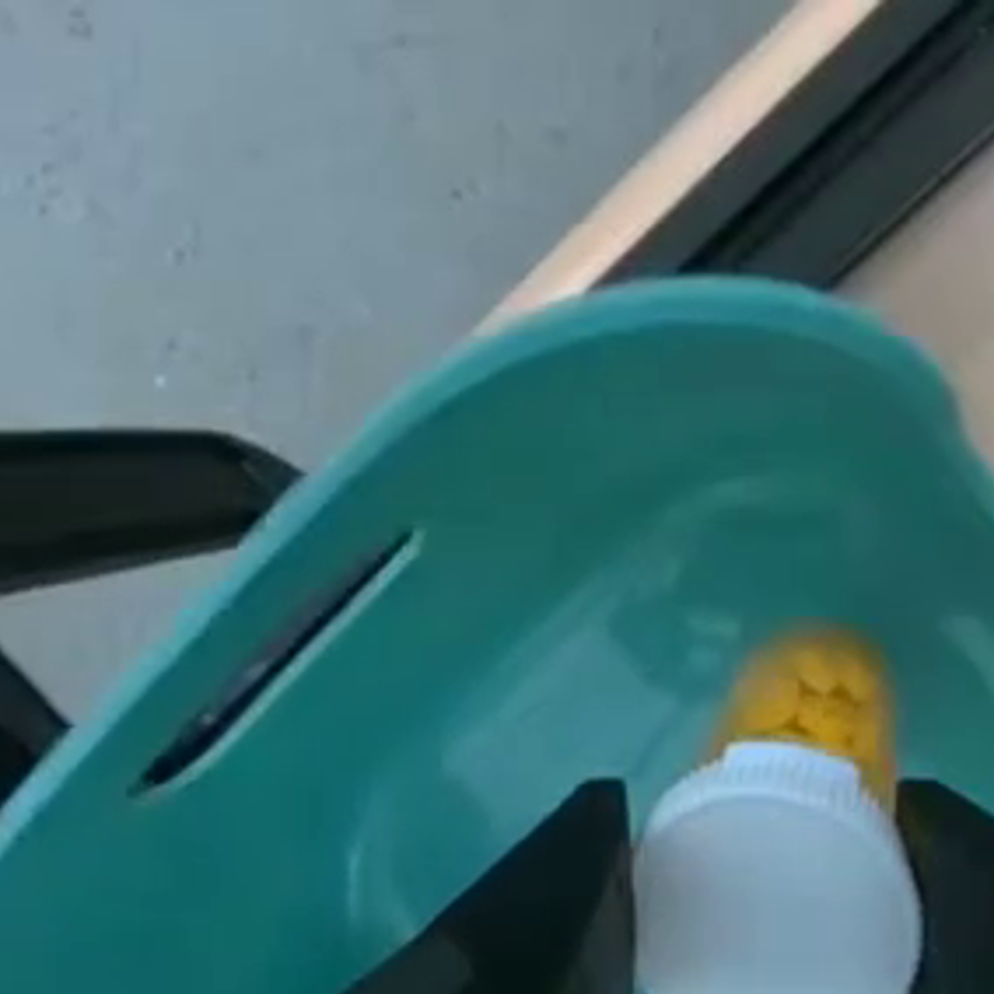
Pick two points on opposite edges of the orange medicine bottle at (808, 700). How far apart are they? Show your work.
Physical size ≈ 1.9 cm
Edges: (740, 679), (890, 726)
Size in pixels = √((890 − 740)² + (726 − 679)²) = 157 px
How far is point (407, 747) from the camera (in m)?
0.176
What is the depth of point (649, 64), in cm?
93.8
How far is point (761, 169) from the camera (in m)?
0.137
